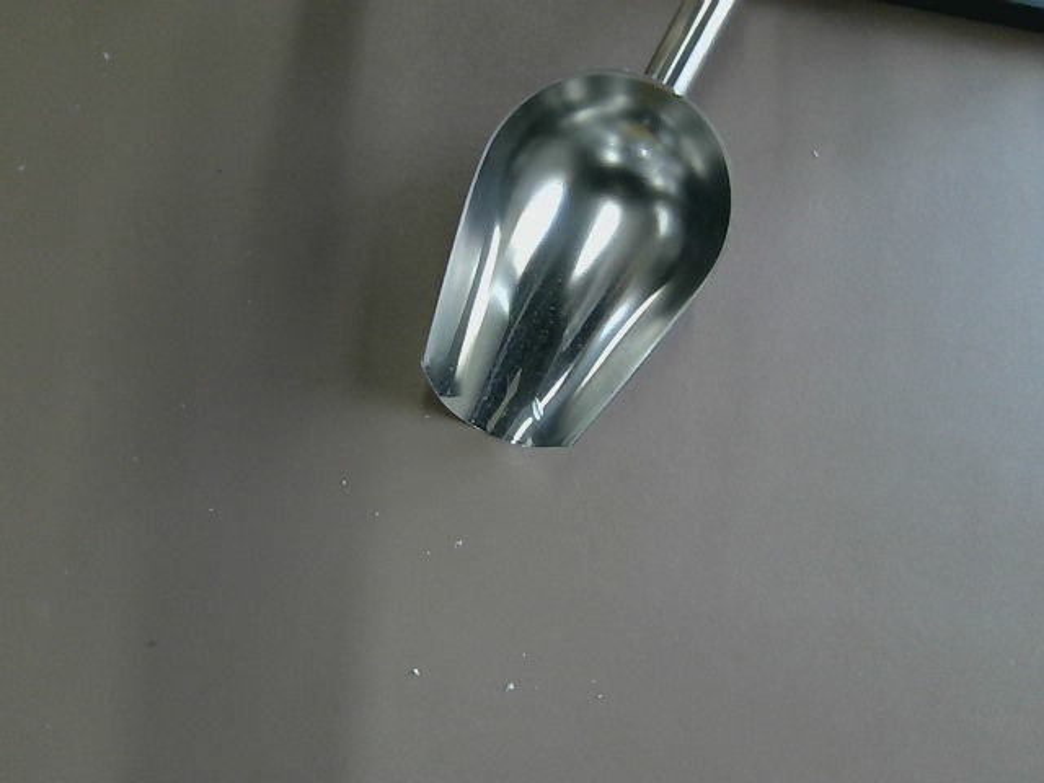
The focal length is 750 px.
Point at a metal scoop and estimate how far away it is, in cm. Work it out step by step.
Pixel: (592, 229)
Edges: (476, 172), (719, 253)
Size in the image = √((719 - 476)² + (253 - 172)²) = 256 px
True size ≈ 9.6 cm
Depth = focal length × true size / size in the image = 750 × 9.6 / 256 = 28.1 cm
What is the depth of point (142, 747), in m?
0.302
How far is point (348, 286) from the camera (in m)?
0.312
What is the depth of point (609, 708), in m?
0.316
